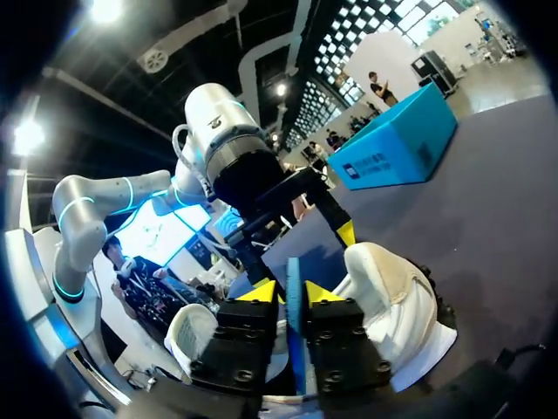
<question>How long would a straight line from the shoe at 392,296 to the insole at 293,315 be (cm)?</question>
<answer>5.5 cm</answer>
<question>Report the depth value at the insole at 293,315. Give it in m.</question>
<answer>0.091 m</answer>
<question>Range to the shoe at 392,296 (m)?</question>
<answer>0.079 m</answer>
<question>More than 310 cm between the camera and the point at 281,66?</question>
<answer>yes</answer>
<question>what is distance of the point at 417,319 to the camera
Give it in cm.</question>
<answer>7.3 cm</answer>
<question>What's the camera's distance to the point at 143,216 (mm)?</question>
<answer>1458 mm</answer>
